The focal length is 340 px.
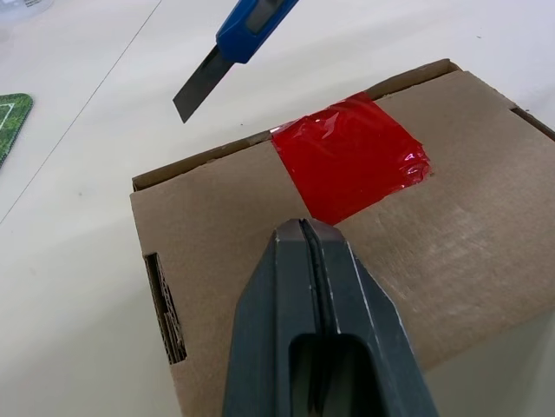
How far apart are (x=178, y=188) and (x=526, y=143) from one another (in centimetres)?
12.4

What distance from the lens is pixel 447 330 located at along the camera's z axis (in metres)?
0.09

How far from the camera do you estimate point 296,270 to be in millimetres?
66

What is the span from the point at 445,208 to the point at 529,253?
2.6 centimetres

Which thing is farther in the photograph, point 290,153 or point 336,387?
point 290,153

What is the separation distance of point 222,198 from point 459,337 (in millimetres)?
81

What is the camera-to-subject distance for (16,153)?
0.28 m

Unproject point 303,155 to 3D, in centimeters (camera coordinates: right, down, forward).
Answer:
(0.9, -2.0, 12.5)

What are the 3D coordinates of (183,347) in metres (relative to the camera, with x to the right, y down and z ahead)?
(-0.025, 0.037, 0.091)

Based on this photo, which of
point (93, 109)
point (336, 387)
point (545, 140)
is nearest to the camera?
point (336, 387)

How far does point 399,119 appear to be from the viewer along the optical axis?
131 millimetres

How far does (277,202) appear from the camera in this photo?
0.11m

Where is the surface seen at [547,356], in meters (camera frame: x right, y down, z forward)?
(0.100, 0.054, 0.125)

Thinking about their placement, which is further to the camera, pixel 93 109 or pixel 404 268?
pixel 93 109

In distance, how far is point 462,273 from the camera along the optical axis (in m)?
0.09

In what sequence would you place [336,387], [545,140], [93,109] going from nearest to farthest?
[336,387] → [545,140] → [93,109]

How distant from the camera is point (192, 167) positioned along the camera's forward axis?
132mm

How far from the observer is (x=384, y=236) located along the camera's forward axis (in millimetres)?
104

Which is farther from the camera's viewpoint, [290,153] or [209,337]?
[290,153]

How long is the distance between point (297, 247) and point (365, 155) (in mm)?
62

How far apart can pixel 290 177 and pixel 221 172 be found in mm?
25

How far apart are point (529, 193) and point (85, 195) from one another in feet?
0.82

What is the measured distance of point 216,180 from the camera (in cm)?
12.2
